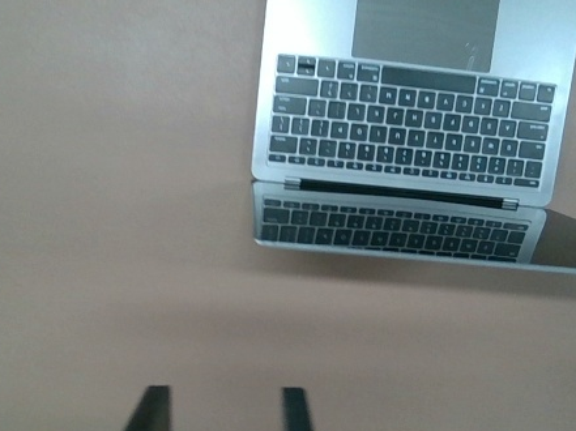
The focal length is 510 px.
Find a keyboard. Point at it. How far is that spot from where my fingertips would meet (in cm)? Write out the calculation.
Where the fingertips would meet: pixel (224, 416), depth ≈ 16.4 cm
Keyboard: pixel (354, 115), depth ≈ 48.3 cm
Ahead = object depth - fingertip depth = 48.3 - 16.4 = 31.9 cm
Right of the fingertips ≈ 10.4 cm
Down from the fingertips ≈ -16.7 cm
Straight-line distance = √(ahead² + right² + down²) = √(31.9² + 10.4² + (-16.7)²) = 37.5 cm
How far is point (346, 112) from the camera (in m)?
0.48
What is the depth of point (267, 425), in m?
0.53
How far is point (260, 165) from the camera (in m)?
0.49
